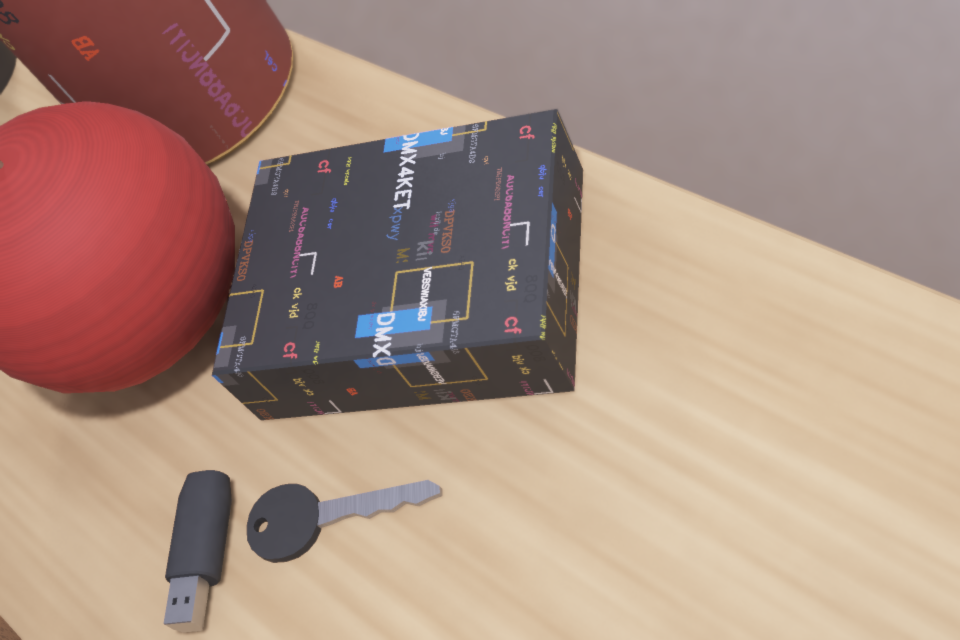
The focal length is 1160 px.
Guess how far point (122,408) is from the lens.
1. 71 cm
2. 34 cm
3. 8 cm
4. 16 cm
2
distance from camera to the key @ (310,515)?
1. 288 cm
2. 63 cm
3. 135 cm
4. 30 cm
4
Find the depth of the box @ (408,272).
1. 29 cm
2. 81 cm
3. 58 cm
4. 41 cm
1
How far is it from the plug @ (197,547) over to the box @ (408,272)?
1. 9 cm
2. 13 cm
1
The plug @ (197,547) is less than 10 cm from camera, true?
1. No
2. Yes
1
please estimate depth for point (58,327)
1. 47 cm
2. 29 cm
2
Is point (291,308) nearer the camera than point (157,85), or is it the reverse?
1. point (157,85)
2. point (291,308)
2
